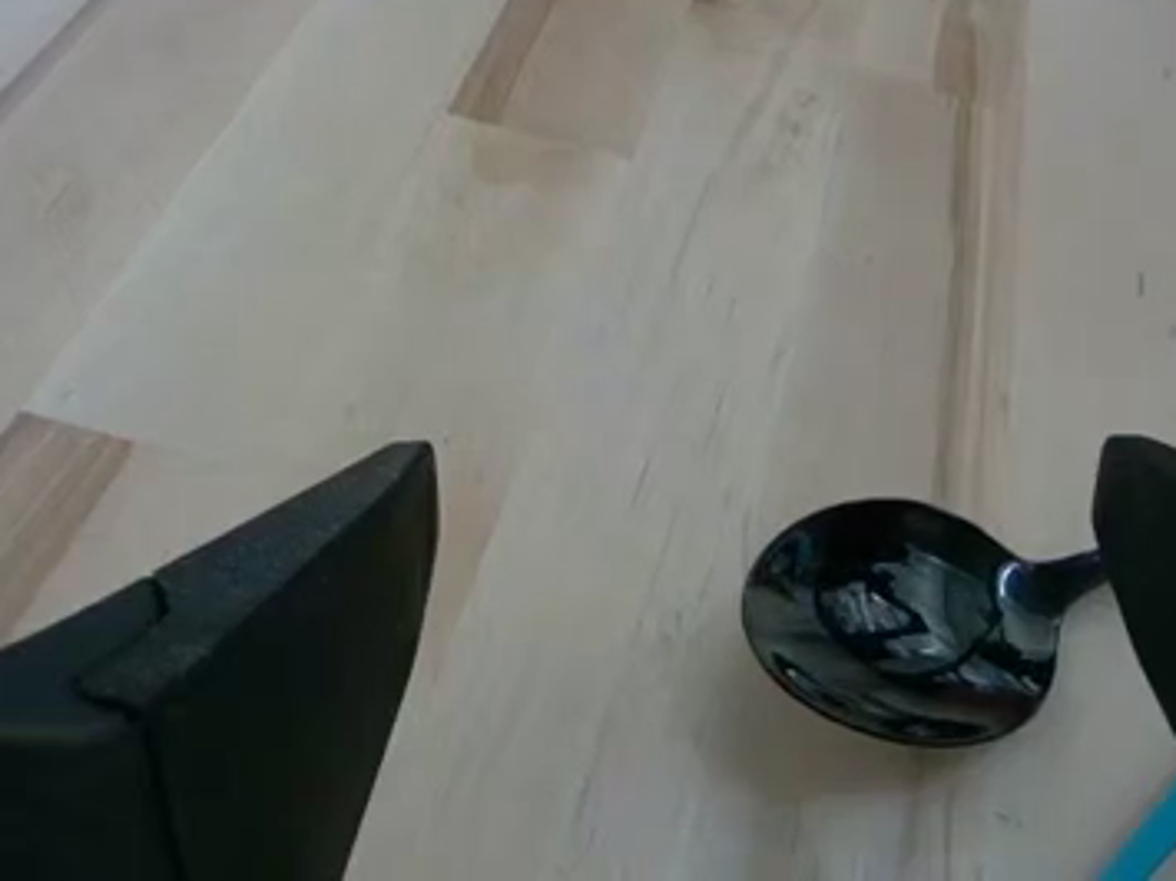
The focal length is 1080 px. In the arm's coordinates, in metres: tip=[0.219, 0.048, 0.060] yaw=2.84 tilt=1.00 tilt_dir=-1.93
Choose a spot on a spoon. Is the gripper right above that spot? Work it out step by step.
Spoon: at (902, 617)
Where the gripper would land: (693, 708)
Error right in the picture ≈ 0.029 m
Error up in the picture ≈ 0.006 m
Picture right, in the arm's axes = (cos(yaw), sin(yaw)) = (cos(2.84), sin(2.84)) = (-0.955, 0.297)
Picture up, in the arm's axes = (-sin(yaw), cos(yaw)) = (-0.297, -0.955)
Move = error right × picture right + error up × picture up = 0.029 × (-0.955, 0.297) + 0.006 × (-0.297, -0.955) = (-0.029, 0.003) m
Goal = tip + move = (0.219, 0.048) + (-0.029, 0.003) = (0.190, 0.051) m
Distance to move = √((-0.029)² + 0.003²) = 0.029 m
Lined up (within 0.02 m)? 0.029 ≥ 0.02, so no
